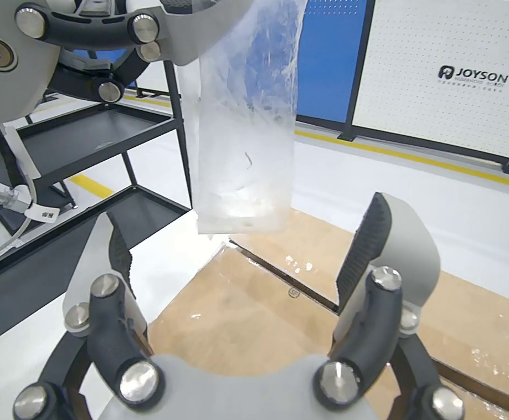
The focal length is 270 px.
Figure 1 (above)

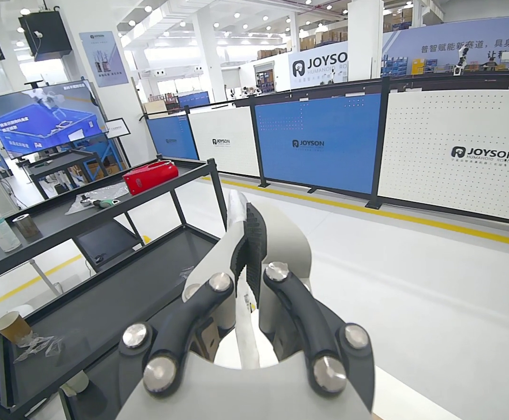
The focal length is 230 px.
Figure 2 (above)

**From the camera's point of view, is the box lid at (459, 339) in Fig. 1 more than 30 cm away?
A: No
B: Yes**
A

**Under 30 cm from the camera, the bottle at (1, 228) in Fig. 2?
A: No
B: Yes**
A

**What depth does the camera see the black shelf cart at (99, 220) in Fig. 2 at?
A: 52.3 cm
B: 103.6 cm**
A

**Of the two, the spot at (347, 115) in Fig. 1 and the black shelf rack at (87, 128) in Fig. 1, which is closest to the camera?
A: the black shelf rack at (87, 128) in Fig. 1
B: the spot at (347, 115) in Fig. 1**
A

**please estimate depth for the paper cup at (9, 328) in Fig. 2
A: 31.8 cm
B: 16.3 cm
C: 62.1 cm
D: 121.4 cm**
C

